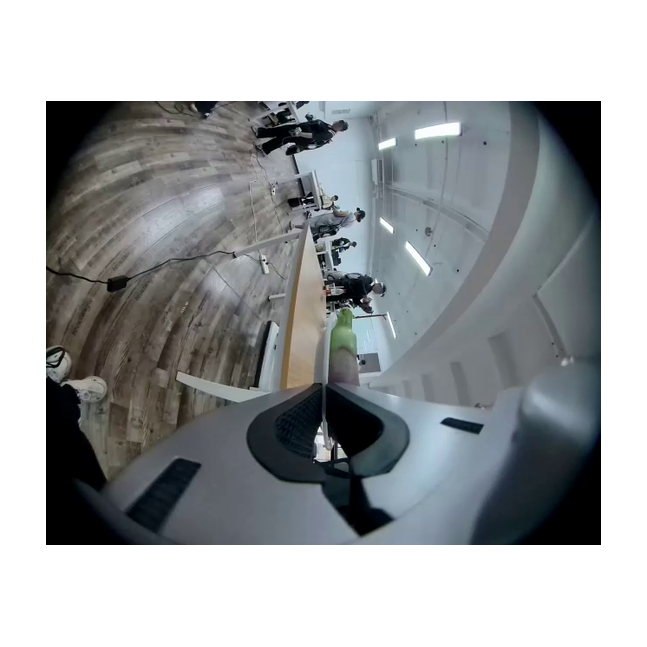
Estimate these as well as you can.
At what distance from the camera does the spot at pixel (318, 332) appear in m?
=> 0.92m
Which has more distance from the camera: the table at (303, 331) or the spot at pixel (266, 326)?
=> the spot at pixel (266, 326)
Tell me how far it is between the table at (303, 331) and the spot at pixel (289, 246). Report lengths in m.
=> 2.54m
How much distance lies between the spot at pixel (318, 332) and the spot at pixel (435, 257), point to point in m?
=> 4.03m
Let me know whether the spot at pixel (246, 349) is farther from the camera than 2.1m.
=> no
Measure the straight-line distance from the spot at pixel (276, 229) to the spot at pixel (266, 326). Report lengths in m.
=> 1.70m
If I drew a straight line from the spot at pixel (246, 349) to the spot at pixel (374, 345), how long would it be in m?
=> 5.60m
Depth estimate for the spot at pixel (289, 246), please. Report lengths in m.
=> 2.45m
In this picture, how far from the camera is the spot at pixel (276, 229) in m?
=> 1.92m
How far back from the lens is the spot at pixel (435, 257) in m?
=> 2.71m
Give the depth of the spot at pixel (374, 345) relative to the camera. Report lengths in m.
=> 5.76m
